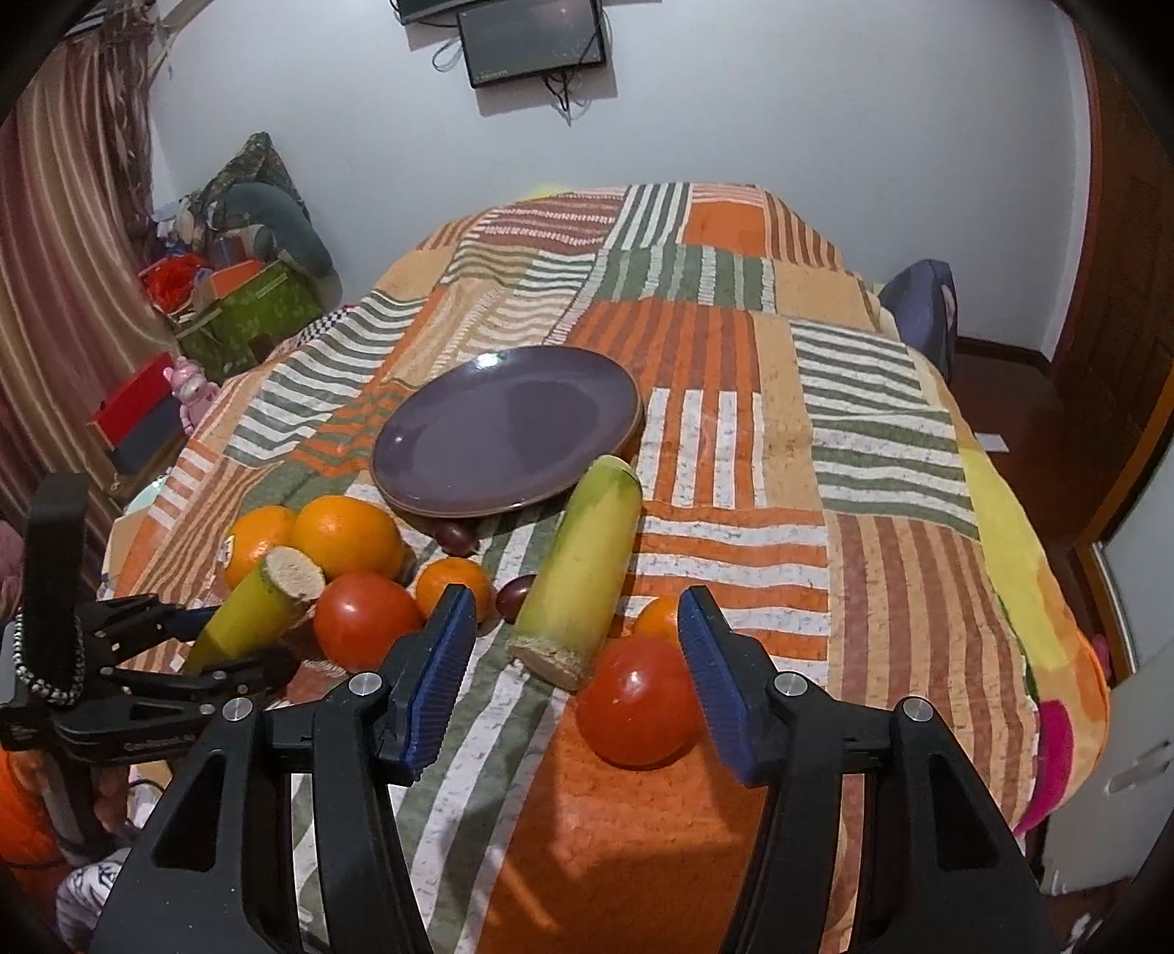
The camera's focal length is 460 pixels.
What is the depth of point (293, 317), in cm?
136.9
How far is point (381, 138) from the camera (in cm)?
105.9
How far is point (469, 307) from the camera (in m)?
0.459
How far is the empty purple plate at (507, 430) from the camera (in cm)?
31.6
